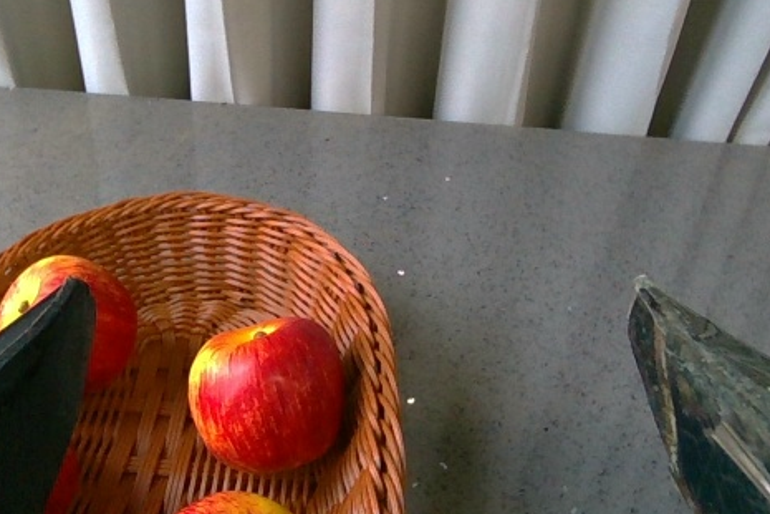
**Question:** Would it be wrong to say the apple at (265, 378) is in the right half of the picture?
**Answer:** Yes.

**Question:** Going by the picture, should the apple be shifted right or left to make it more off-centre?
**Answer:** Left.

